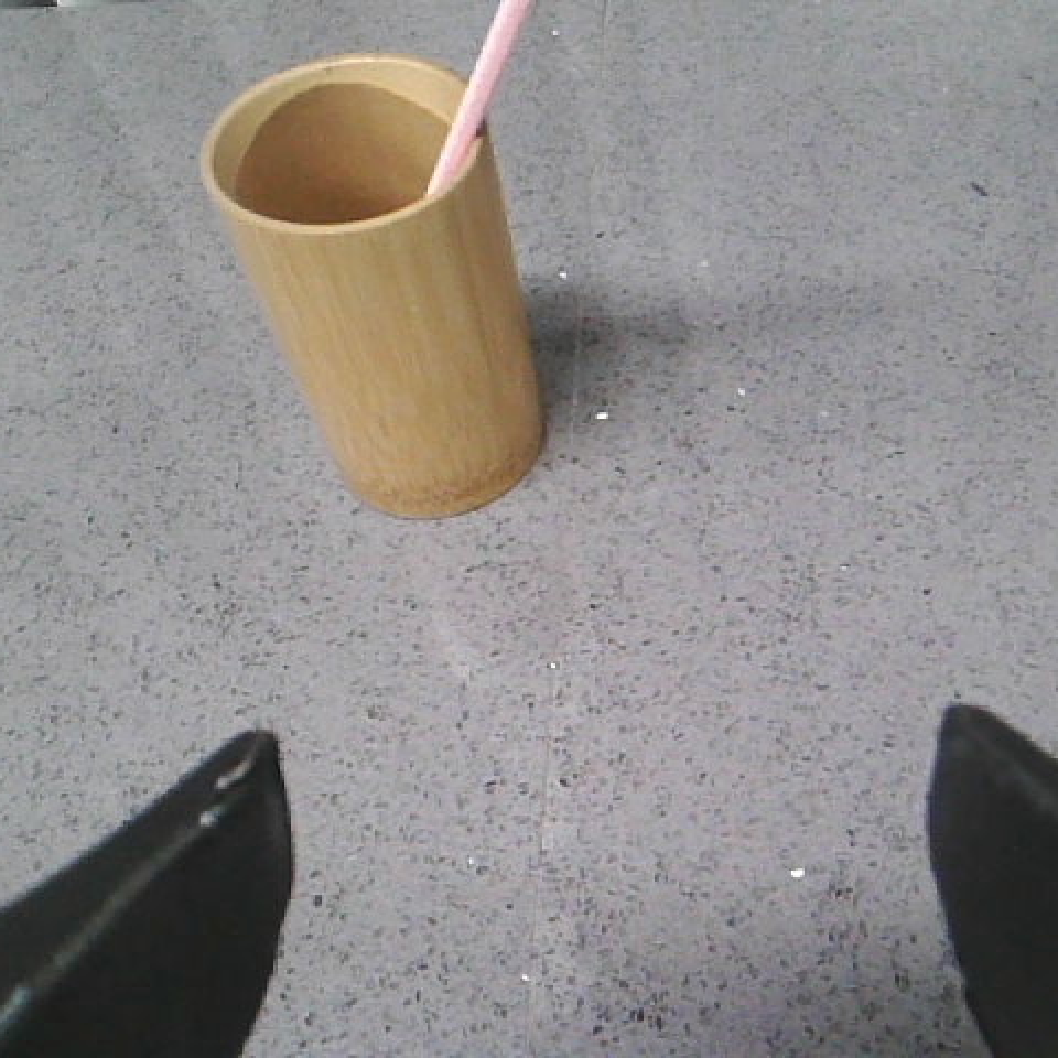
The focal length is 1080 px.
Need the cup at (384, 285)'s length. A rough figure will do.
Answer: 6 inches
How wide should I open the fingers to get around the cup at (384, 285)? A rough figure will do.
Answer: 3 inches
